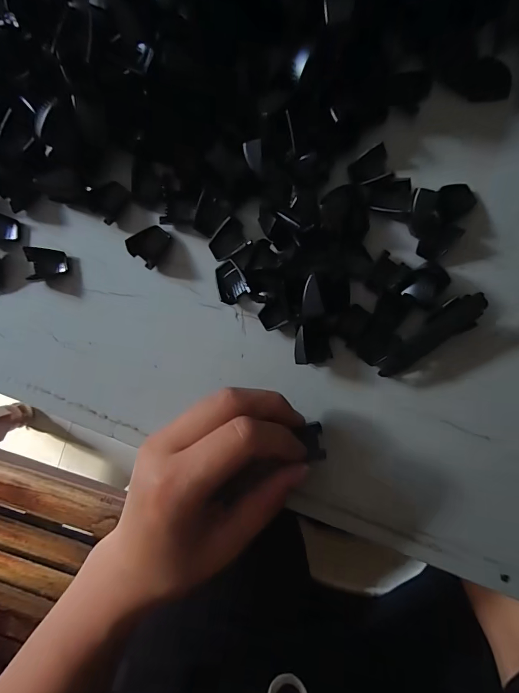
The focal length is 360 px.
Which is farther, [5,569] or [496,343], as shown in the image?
[5,569]

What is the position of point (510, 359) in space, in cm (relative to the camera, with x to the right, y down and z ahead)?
(14.2, 0.7, 20.6)

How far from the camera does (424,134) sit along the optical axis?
8.21 inches

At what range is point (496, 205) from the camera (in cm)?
20.8

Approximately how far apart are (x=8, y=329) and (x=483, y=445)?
0.289 metres

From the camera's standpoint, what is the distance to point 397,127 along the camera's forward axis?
0.675ft

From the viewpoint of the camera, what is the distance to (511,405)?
8.17 inches

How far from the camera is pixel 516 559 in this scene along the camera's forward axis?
21.0 centimetres

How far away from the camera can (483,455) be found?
208mm

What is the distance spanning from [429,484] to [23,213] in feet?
0.940

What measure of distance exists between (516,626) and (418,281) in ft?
0.829

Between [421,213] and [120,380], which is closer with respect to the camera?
[421,213]

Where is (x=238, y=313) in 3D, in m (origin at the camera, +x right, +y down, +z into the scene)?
(-0.012, -0.019, 0.215)

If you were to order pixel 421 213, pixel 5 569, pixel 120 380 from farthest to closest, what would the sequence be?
1. pixel 5 569
2. pixel 120 380
3. pixel 421 213

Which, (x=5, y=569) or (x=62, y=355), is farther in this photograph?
(x=5, y=569)

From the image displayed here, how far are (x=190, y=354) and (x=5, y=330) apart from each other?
0.377 ft

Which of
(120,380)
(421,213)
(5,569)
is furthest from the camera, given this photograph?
(5,569)

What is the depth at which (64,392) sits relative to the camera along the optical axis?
0.221 metres

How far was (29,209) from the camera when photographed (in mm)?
218

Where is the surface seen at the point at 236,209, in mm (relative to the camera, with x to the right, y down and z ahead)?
(-13, -79, 209)

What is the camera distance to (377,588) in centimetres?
40.5

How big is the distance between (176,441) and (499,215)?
21.5 centimetres

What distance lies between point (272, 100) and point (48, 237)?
15.2 cm
